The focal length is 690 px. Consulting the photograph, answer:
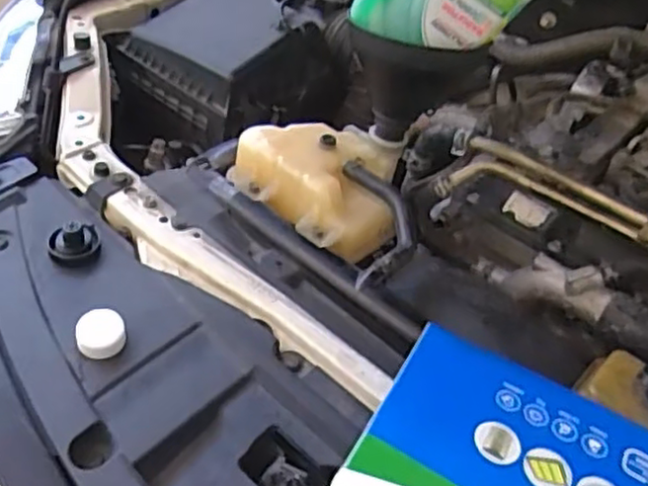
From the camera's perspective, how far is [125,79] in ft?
3.222

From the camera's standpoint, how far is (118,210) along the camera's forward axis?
0.692 metres

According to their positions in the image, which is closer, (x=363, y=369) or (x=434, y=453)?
(x=434, y=453)

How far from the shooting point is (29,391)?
1.744 ft

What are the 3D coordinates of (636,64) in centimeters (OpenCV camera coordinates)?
(53.8, -31.2, 125.4)

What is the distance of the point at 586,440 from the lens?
49.4 centimetres

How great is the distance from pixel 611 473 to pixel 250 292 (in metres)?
0.310

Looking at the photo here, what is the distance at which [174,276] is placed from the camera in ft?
2.097

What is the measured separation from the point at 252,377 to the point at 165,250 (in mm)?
163

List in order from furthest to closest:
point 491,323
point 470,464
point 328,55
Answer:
point 328,55, point 491,323, point 470,464

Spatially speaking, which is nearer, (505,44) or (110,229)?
(110,229)

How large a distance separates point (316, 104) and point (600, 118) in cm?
37.8

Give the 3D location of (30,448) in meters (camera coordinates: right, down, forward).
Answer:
(-0.217, 0.152, 0.501)

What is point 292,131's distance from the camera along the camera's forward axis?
0.770 meters

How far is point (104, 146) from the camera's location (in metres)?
0.746

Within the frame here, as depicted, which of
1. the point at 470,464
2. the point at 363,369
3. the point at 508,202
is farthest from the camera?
the point at 508,202

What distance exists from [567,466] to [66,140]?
0.601 metres

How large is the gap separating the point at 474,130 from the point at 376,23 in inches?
8.66

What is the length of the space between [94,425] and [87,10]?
0.687 m

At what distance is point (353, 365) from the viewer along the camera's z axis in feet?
1.947

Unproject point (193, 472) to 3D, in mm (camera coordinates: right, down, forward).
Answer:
(-100, 172, 528)

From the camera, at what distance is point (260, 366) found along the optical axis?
23.07 inches

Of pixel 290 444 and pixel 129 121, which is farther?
pixel 129 121
